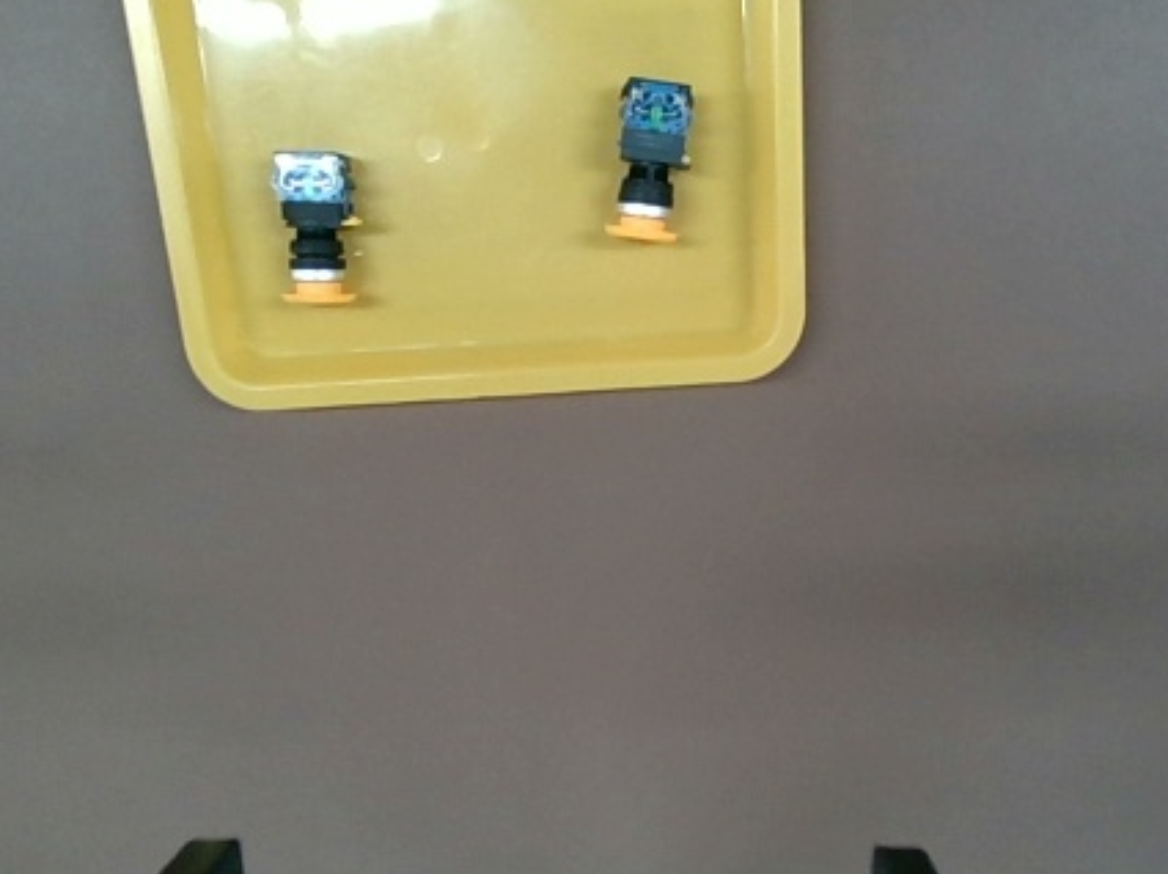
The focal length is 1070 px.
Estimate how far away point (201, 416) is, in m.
0.608
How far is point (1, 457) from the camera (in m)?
0.614
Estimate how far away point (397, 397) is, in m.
0.590
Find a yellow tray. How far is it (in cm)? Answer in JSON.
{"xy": [441, 17], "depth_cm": 55.0}
